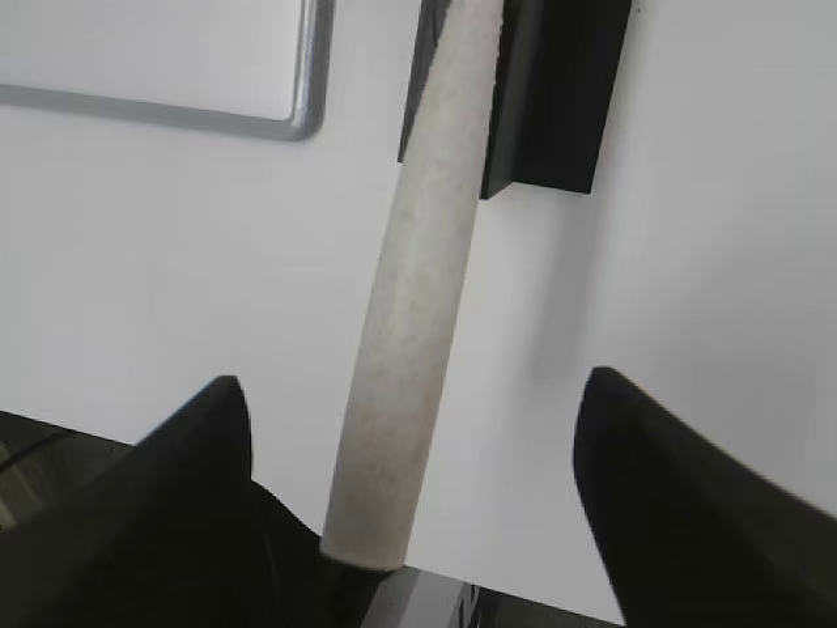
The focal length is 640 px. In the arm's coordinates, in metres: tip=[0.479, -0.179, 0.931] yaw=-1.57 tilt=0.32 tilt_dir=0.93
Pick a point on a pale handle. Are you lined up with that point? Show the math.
Pale handle: pixel (411, 288)
Where the gripper would land: (426, 404)
Error right in the picture ≈ -0.003 m
Error up in the picture ≈ 0.024 m
Picture right, in the arm's axes = (cos(yaw), sin(yaw)) = (cos(-1.57), sin(-1.57)) = (0.001, -1.000)
Picture up, in the arm's axes = (-sin(yaw), cos(yaw)) = (1.000, 0.001)
Move = error right × picture right + error up × picture up = -0.003 × (0.001, -1.000) + 0.024 × (1.000, 0.001) = (0.024, 0.003) m
New position = tip + move = (0.479, -0.179) + (0.024, 0.003) = (0.503, -0.176) m
Length of the move = √(0.024² + 0.003²) = 0.024 m
Lined up (within 0.02 m)? 0.024 ≥ 0.02, so no
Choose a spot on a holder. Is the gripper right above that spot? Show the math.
Holder: pixel (555, 92)
Where the gripper would land: (426, 404)
Error right in the picture ≈ 0.018 m
Error up in the picture ≈ 0.068 m
Picture right, in the arm's axes = (cos(yaw), sin(yaw)) = (cos(-1.57), sin(-1.57)) = (0.001, -1.000)
Picture up, in the arm's axes = (-sin(yaw), cos(yaw)) = (1.000, 0.001)
Move = error right × picture right + error up × picture up = 0.018 × (0.001, -1.000) + 0.068 × (1.000, 0.001) = (0.068, -0.018) m
New position = tip + move = (0.479, -0.179) + (0.068, -0.018) = (0.547, -0.197) m
Length of the move = √(0.068² + (-0.018)²) = 0.070 m
Lined up (within 0.02 m)? 0.070 ≥ 0.02, so no
